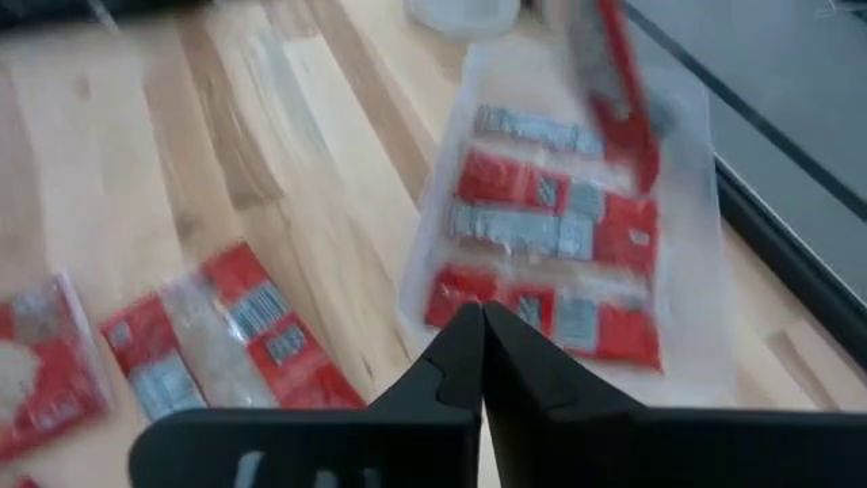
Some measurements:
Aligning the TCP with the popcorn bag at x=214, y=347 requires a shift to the left.
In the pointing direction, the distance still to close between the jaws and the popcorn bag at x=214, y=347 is 14.7 centimeters.
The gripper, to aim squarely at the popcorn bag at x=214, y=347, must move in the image down.
